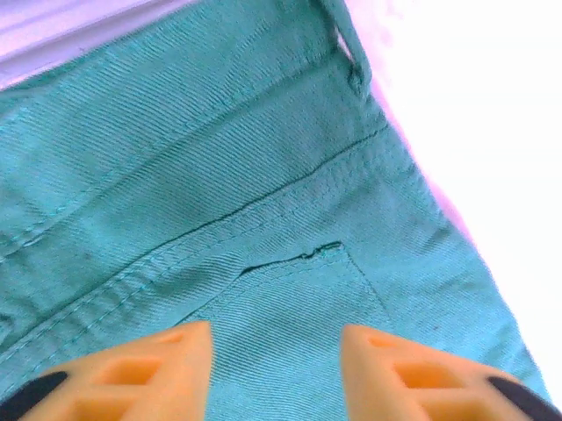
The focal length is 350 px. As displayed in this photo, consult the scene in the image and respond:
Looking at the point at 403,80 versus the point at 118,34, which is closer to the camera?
the point at 118,34

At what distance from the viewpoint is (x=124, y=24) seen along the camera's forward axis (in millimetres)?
145

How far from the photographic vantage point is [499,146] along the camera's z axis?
21.0cm

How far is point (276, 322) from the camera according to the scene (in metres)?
0.157

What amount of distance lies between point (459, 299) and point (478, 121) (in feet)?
0.345

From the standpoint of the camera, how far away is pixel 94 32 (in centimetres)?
14.2

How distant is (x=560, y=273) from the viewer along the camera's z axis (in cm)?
23.6

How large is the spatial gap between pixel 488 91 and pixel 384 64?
0.242 ft

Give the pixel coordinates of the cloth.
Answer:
(263,175)

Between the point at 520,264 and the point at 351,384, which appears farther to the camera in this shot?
the point at 520,264

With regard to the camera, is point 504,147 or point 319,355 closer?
point 319,355

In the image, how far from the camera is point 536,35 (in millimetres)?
212

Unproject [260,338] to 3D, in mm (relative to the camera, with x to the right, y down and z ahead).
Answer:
(-7, 56, 155)

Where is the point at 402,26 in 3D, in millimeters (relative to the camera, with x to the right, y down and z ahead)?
(68, -100, 183)

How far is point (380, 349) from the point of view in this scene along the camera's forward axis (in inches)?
2.93

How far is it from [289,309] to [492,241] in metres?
0.143

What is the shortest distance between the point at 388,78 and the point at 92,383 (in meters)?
0.184

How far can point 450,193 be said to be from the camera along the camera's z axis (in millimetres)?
201
